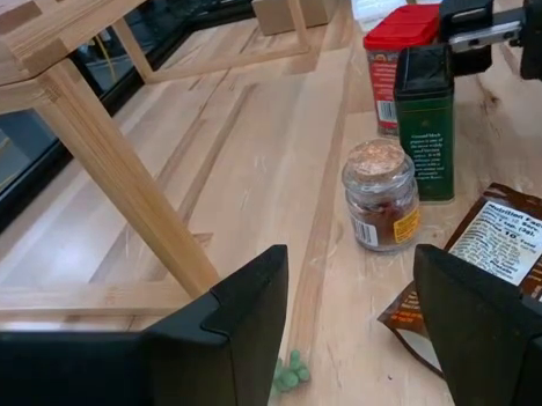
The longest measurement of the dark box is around 9.5 cm.
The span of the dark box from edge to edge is 3.0 cm.
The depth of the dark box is 20.4 cm.
